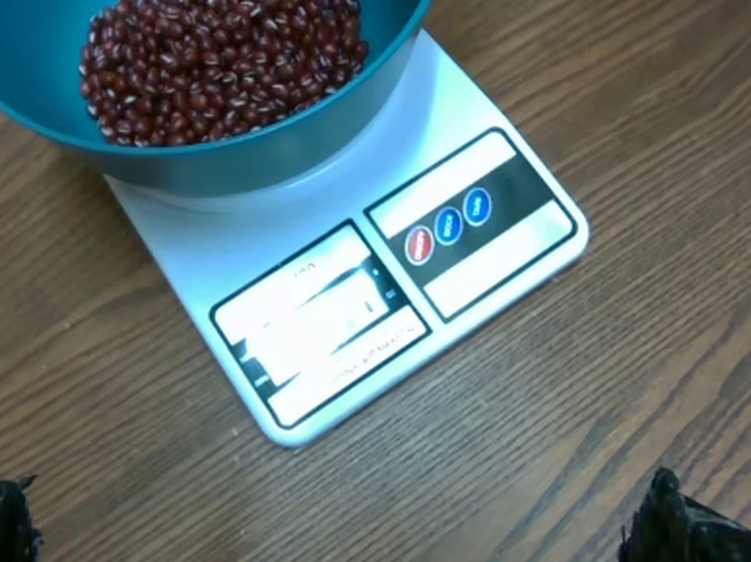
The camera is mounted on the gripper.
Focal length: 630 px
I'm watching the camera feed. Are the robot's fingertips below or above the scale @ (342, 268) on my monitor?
The robot's fingertips appear below the scale @ (342, 268) in the 2D image.
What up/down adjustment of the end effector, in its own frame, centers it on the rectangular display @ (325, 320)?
The TCP, moving up or down in the gripper's frame to center on the rectangular display @ (325, 320), needs to go 4.4 centimetres down.
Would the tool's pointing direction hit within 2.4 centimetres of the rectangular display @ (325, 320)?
no
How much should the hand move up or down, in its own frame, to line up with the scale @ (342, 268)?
The up/down move of the end effector in its own frame that lines it up with the scale @ (342, 268) is 2.7 centimetres down.
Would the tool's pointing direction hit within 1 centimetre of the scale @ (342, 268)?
no
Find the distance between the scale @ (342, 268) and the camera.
From the lens, the scale @ (342, 268) is about 24.9 centimetres away.
